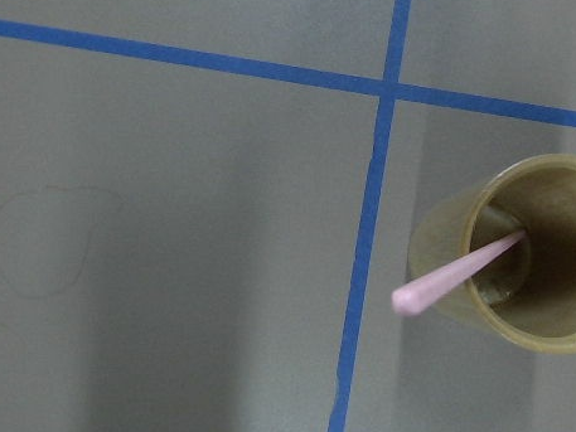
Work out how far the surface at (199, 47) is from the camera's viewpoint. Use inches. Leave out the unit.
14.6

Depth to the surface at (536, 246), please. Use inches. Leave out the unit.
13.4

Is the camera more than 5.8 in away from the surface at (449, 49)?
yep

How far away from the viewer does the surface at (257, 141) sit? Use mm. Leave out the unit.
367

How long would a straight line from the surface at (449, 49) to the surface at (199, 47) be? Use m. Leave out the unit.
0.156

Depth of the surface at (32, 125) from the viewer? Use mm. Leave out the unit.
374

